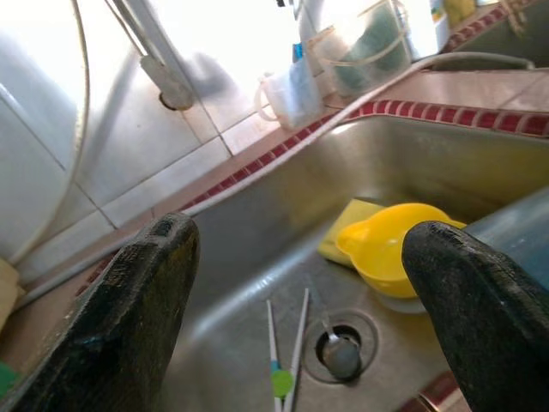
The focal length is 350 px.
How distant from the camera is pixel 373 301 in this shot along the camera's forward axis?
39.2cm

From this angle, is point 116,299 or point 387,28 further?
point 387,28

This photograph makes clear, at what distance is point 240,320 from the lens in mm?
447

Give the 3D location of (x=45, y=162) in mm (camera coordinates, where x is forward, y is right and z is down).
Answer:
(414, -282, -51)

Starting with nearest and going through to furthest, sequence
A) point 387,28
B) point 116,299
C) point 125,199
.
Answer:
point 116,299
point 387,28
point 125,199

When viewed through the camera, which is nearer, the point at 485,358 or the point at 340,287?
the point at 485,358

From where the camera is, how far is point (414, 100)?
0.38 m

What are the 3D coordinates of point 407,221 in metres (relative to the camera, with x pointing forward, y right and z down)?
(0.388, 0.145, 0.019)

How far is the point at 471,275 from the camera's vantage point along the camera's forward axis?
2.79 inches

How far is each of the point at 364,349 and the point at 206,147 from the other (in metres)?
0.32

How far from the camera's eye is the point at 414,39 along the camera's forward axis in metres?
0.45

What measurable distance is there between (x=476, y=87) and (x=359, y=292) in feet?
0.82

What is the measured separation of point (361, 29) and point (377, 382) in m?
0.37

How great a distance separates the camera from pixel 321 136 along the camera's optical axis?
43.6 cm

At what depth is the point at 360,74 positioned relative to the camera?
0.41m

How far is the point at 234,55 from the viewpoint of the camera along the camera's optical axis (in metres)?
0.46

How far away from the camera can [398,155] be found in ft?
1.36

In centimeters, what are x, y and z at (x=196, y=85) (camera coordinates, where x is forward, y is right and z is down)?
(45.3, -10.8, -15.7)

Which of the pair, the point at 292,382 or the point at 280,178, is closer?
the point at 292,382

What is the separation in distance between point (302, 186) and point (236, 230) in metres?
0.10

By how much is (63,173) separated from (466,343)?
47.3cm

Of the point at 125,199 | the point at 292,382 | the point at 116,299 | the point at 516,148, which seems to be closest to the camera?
the point at 116,299

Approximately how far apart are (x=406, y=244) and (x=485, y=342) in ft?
0.12
